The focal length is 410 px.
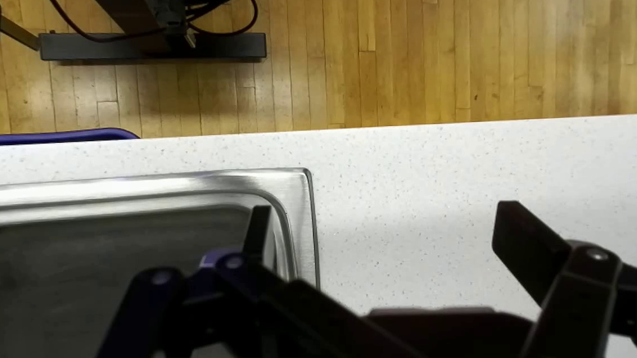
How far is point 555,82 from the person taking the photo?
158.9cm

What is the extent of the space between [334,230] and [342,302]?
0.312 feet

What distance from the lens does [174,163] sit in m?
0.438

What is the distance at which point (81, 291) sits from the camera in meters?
0.532

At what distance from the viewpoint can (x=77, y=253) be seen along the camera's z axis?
0.521 m

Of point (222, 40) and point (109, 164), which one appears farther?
point (222, 40)

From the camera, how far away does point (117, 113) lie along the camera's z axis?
125.1 cm

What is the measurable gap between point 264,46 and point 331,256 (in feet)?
2.913

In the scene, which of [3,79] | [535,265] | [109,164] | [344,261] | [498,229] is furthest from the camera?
[3,79]

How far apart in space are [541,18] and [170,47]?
1310 mm

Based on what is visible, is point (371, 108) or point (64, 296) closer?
point (64, 296)

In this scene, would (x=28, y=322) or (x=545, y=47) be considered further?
(x=545, y=47)

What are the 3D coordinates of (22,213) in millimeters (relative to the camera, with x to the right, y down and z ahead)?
(-304, 35, 415)

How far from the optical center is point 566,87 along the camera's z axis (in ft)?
5.262

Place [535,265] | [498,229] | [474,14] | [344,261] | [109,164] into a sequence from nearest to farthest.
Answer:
[535,265]
[498,229]
[109,164]
[344,261]
[474,14]

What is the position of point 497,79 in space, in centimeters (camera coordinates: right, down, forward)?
(65.0, -36.3, 152.7)

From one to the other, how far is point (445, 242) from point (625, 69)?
160.8 centimetres

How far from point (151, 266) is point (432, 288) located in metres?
0.376

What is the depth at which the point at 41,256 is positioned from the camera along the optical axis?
20.00 inches

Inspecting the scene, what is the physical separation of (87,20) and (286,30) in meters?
0.588

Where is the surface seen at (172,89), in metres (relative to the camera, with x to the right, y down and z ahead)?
(-0.455, -0.279, 1.273)

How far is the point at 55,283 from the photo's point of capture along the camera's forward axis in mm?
520

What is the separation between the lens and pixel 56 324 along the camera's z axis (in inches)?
20.80
